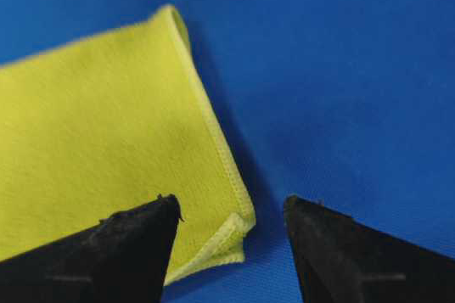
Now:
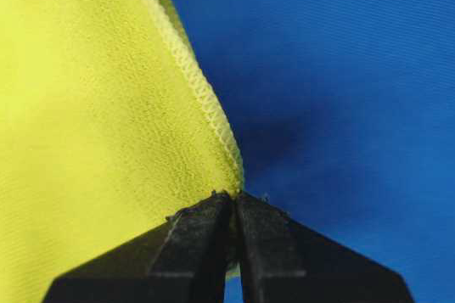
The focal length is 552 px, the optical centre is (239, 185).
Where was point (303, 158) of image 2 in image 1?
[304, 171]
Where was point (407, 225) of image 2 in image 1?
[391, 227]
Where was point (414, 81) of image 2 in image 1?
[395, 113]
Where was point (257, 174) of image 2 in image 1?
[267, 183]
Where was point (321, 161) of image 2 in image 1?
[319, 174]
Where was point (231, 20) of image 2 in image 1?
[246, 66]
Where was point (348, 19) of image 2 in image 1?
[340, 66]
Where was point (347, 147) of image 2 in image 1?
[341, 163]
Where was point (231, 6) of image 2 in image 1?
[247, 55]
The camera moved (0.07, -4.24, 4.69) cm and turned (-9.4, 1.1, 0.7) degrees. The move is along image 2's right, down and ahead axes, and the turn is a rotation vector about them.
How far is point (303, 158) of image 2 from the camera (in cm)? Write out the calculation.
Same point in image 1: (304, 171)
Lens distortion: small
With the camera's turn undone = (304, 171) rotated by (9.4, -1.1, -0.7) degrees = (294, 79)
Parallax in y = 79 - 158 = -79 px
Pixels from centre = 79 - 185 = -106 px
Depth = (focal length * move down - pixels from centre * move ahead) / parallax = (552 * (-4.24) - (-106) * 4.69) / (-79) = (-2340.48 - (-497.14)) / (-79) = -1843.34 / (-79) = 23.3 cm
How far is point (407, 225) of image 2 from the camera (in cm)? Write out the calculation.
Same point in image 1: (391, 227)
Lens distortion: small
With the camera's turn undone = (391, 227) rotated by (9.4, -1.1, -0.7) degrees = (380, 134)
Parallax in y = 134 - 225 = -91 px
Pixels from centre = 134 - 185 = -51 px
Depth = (focal length * move down - pixels from centre * move ahead) / parallax = (552 * (-4.24) - (-51) * 4.69) / (-91) = (-2340.48 - (-239.19)) / (-91) = -2101.29 / (-91) = 23.1 cm
